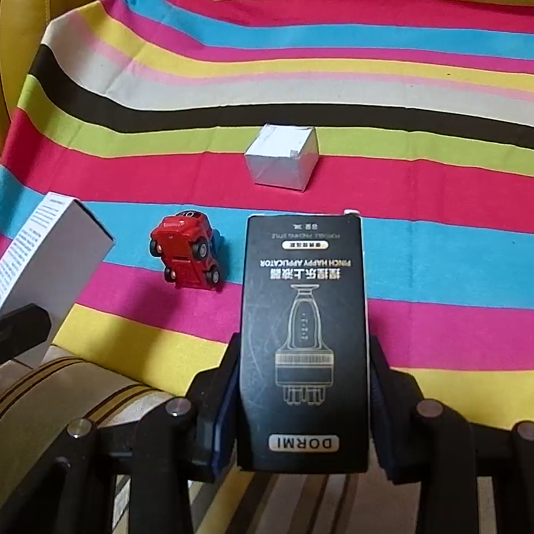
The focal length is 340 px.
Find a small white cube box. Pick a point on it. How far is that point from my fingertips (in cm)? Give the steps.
Where the fingertips would meet: pixel (308, 347), depth ≈ 12.9 cm
Small white cube box: pixel (282, 157), depth ≈ 24.3 cm
Ahead = object depth - fingertip depth = 24.3 - 12.9 = 11.4 cm
Right of the fingertips ≈ -1.8 cm
Down from the fingertips ≈ -10.6 cm
Straight-line distance = √(ahead² + right² + down²) = √(11.4² + (-1.8)² + (-10.6)²) = 15.7 cm
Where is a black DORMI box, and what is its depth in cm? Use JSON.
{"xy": [305, 330], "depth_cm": 9.7}
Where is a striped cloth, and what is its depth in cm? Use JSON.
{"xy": [468, 252], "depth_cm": 21.9}
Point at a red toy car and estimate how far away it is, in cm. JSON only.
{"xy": [188, 255], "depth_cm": 20.0}
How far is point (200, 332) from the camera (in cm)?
20.8
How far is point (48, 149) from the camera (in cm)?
31.9
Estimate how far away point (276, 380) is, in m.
0.091
